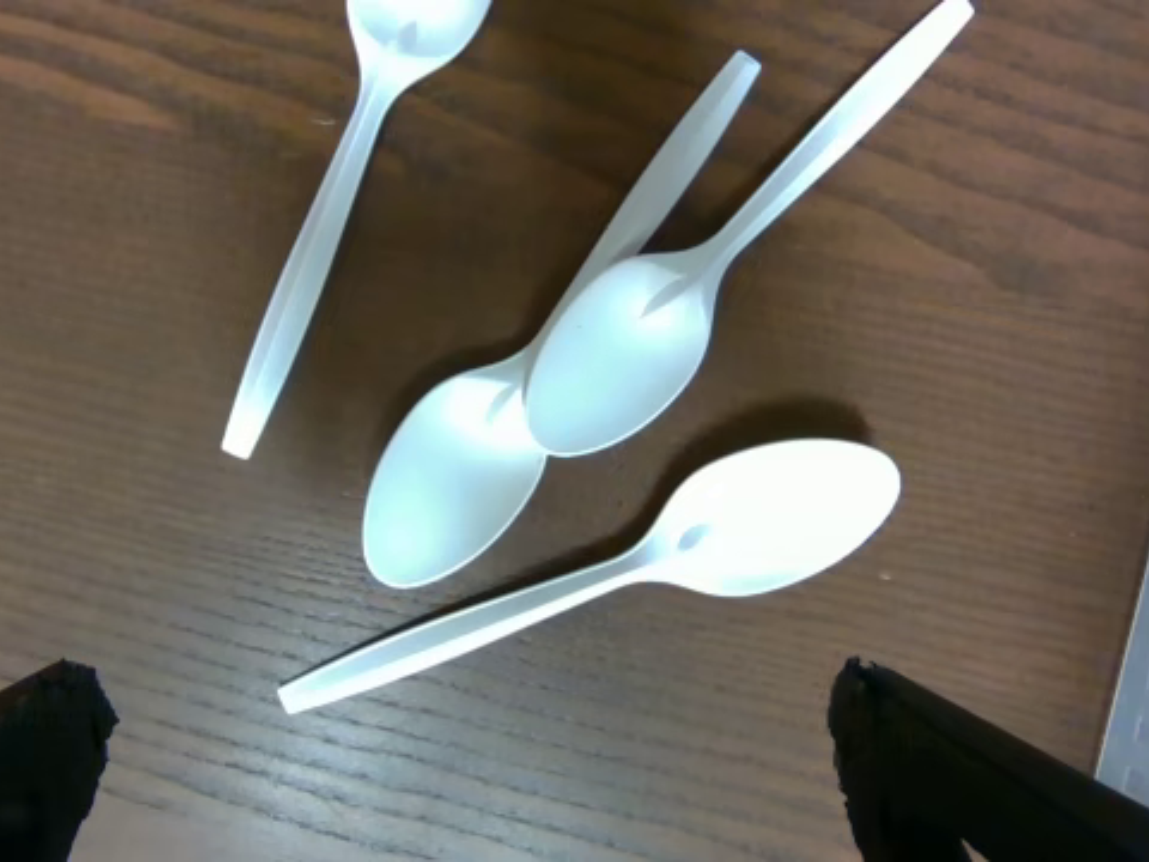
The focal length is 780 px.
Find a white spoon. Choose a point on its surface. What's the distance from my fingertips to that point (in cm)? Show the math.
Where the fingertips would meet: at (453, 708), depth: about 9.5 cm
White spoon: at (776, 511), depth: about 19.6 cm
Ahead = object depth - fingertip depth = 19.6 - 9.5 = 10.1 cm
Right of the fingertips: about 8.1 cm
Down from the fingertips: about -1.4 cm
Straight-line distance = sqrt(ahead^2 + right^2 + down^2) = sqrt(10.1^2 + 8.1^2 + (-1.4)^2) = 13.0 cm
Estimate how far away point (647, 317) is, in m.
0.197
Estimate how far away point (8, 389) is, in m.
0.205
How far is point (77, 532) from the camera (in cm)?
20.6
